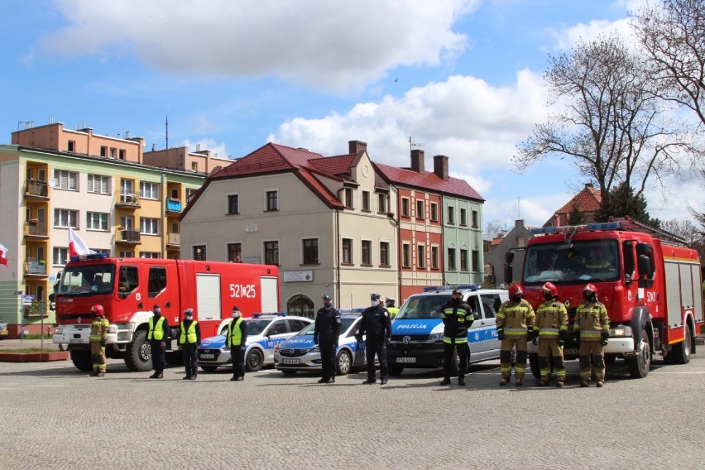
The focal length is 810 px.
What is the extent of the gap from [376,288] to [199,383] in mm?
33571

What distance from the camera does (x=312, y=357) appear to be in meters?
19.3

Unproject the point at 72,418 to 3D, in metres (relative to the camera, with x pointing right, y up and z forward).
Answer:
(-4.28, -2.80, 12.33)

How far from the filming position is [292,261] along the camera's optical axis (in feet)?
160

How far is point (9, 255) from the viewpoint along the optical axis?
5659 centimetres

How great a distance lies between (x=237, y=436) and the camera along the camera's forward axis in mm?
10148

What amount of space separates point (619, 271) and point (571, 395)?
3170 mm

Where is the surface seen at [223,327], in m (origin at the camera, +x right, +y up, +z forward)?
(-4.09, -2.92, 25.52)

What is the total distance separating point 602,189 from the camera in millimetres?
38969

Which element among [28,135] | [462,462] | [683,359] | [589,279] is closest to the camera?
[462,462]

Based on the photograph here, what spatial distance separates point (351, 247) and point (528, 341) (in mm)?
33816

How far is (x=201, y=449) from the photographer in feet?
30.3

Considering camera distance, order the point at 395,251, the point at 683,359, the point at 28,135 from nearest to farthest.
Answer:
the point at 683,359, the point at 395,251, the point at 28,135

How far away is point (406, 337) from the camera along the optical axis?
18.2 metres

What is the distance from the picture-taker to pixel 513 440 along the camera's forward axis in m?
9.37

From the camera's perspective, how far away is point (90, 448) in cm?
948

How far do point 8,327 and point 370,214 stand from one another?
2654cm

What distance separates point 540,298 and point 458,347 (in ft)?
6.24

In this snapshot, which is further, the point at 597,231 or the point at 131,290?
the point at 131,290

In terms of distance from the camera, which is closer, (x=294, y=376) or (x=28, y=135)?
(x=294, y=376)

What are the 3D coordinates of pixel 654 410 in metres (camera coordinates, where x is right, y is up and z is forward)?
(4.31, -2.51, 11.51)

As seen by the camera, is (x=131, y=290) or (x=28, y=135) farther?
(x=28, y=135)

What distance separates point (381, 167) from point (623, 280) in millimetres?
40477
